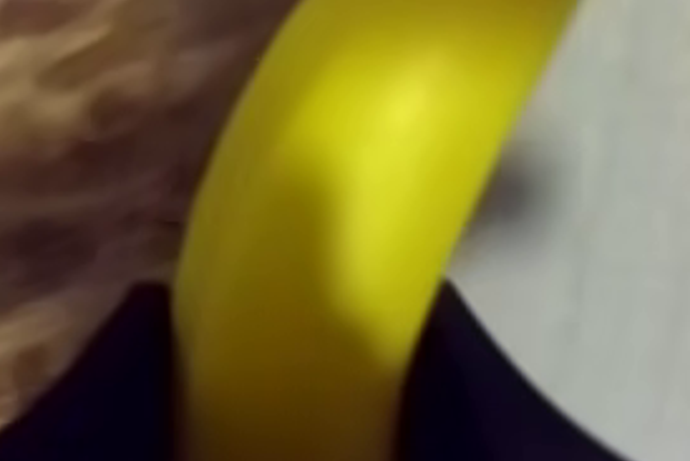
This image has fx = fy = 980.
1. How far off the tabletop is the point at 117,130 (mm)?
0 millimeters
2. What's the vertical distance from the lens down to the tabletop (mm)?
272 millimeters
